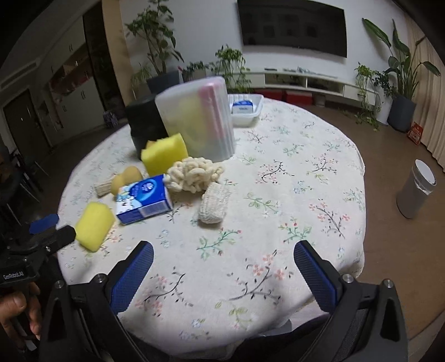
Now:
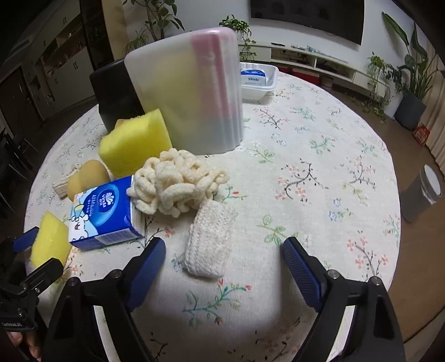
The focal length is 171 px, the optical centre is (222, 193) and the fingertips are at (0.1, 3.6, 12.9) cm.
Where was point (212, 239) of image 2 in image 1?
[215, 199]
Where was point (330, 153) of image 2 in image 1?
[298, 154]
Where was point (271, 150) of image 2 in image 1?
[254, 156]
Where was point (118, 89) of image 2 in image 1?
[148, 120]
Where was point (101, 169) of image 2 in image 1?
[138, 172]
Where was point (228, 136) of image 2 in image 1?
[224, 150]
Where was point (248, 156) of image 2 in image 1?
[238, 162]
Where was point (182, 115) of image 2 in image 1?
[193, 137]
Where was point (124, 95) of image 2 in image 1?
[152, 124]
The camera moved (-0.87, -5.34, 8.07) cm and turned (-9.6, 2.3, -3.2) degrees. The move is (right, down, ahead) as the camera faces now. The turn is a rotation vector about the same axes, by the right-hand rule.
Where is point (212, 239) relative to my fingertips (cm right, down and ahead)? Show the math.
In image 1: (215, 199)
Lens distortion: small
Without the rotation = (215, 199) rotated by (9.6, -2.3, 3.2) degrees = (208, 170)
Shift in y = 170 - 239 = -69 px
Pixels from centre = 170 - 193 = -23 px
Depth = (focal length * move down - pixels from centre * move ahead) / shift = (171 * (-5.34) - (-23) * 8.07) / (-69) = (-913.14 - (-185.61)) / (-69) = -727.53 / (-69) = 10.5 cm
Right of the camera = (x - centre x) * depth / focal length = (212 - 222) * 10.5 / 171 = -0.6 cm
Down from the camera = (y - centre y) * depth / focal length = (239 - 193) * 10.5 / 171 = 2.8 cm
Offset = (right, down, depth) - fingertips = (-0.6, 2.8, 10.5) - (0.1, 3.6, 12.9) = (-0.7, -0.8, -2.4) cm
Would the fingertips close on that exact spot? maybe
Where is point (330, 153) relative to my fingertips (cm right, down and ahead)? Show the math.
In image 1: (298, 154)
Lens distortion: too large to triangulate
Depth by eye ~ 17.2 cm
Right of the camera ~ 12.9 cm
Down from the camera ~ -4.8 cm
Offset = (right, down, depth) - fingertips = (12.9, -4.8, 17.2) - (0.1, 3.6, 12.9) = (12.8, -8.4, 4.3) cm
Would the fingertips close on that exact spot? no
